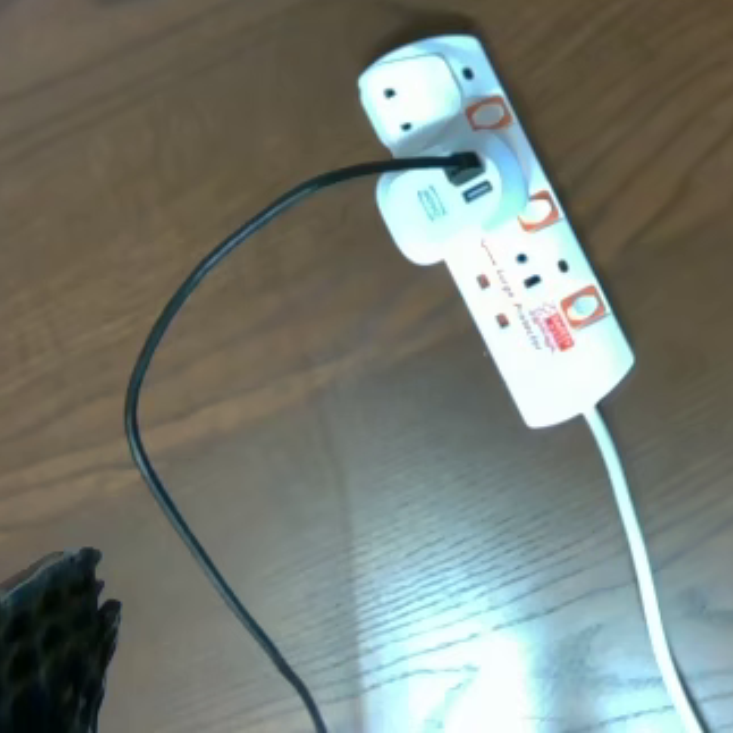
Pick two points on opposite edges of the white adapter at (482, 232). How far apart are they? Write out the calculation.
True span ≈ 20.5 cm
Endpoints: (393, 53), (575, 417)
Span in pixels = √((575 − 393)² + (417 − 53)²) = 407 px
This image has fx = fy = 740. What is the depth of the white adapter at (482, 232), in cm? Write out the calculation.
Distance = focal length × true span / span in pixels = 740 × 20.5 / 407 = 37.3 cm
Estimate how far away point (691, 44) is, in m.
0.382
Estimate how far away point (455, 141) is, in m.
0.360
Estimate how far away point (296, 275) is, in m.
0.410
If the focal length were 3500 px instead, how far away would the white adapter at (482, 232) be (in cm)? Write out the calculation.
Distance = focal length × true span / span in pixels = 3500 × 20.5 / 407 = 176.3 cm
